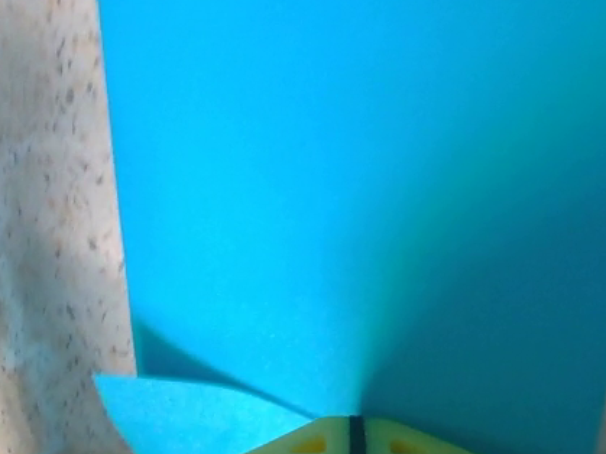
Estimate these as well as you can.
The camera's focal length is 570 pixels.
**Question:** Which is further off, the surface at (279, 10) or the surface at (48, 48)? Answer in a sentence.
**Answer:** Between the surface at (279, 10) and the surface at (48, 48), the more distant from the lens is the surface at (48, 48).

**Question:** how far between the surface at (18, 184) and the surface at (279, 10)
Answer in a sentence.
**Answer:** Going straight from the surface at (18, 184) to the surface at (279, 10) covers 0.109 m.

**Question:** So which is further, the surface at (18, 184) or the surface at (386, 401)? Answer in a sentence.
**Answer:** Of the surface at (18, 184) and the surface at (386, 401), the more distant from the viewpoint is the surface at (18, 184).

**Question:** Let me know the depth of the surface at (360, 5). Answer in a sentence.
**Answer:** In this image, the depth of the surface at (360, 5) is roughly 0.079 m.

